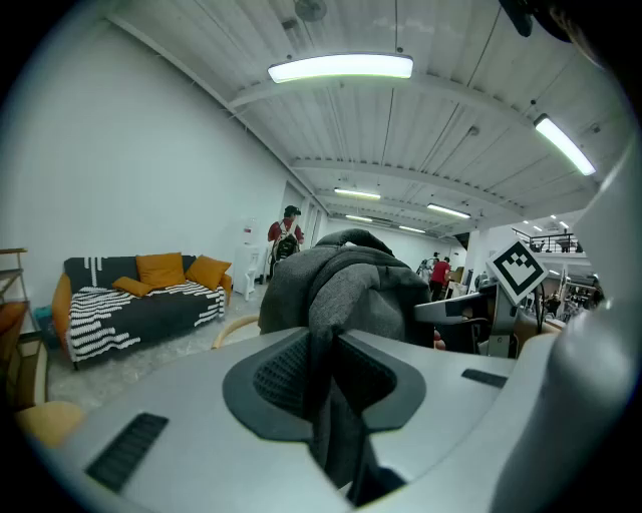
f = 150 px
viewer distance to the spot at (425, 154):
215 cm
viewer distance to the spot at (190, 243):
171 cm
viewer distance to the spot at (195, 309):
128 cm
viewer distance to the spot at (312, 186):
516 cm
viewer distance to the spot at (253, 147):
238 cm
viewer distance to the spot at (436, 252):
615 cm
